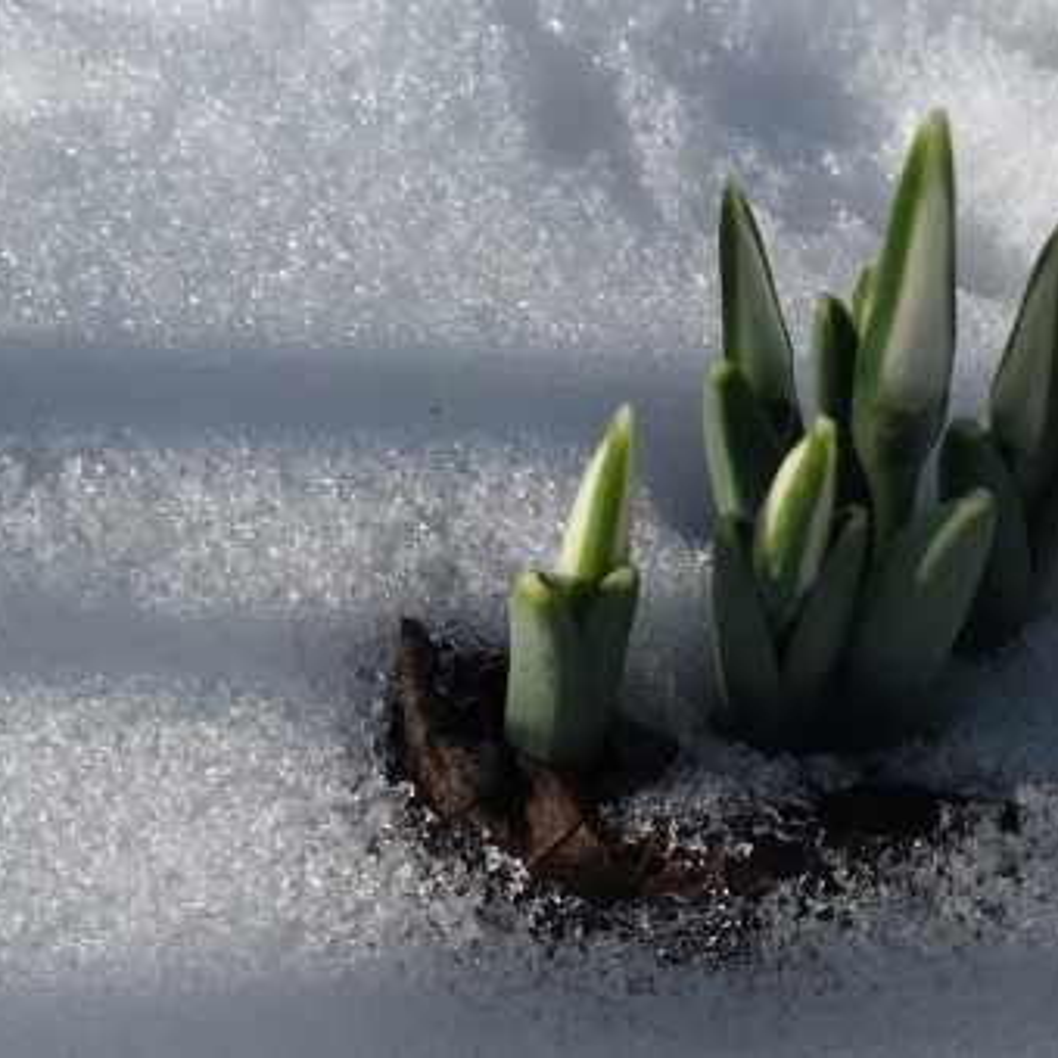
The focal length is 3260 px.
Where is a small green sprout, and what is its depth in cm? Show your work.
Pixel: (860, 474)
Edge pixels: (810, 748), (941, 113)
Size in the image = sqrt((941 - 810)^2 + (748 - 113)^2) = 648 px
Actual size ≈ 8.0 cm
Depth = focal length * actual size / size in the image = 3260 * 8.0 / 648 = 40.2 cm
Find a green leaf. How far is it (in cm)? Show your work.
Pixel: (910, 331)
Edge pixels: (882, 543), (935, 113)
Size in the image = sqrt((935 - 882)^2 + (543 - 113)^2) = 433 px
Actual size ≈ 5.1 cm
Depth = focal length * actual size / size in the image = 3260 * 5.1 / 433 = 38.4 cm
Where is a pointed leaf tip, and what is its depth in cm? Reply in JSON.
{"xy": [1040, 365], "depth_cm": 40.0}
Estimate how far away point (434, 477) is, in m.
0.440
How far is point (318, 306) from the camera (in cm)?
45.6
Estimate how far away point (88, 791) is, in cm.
40.9
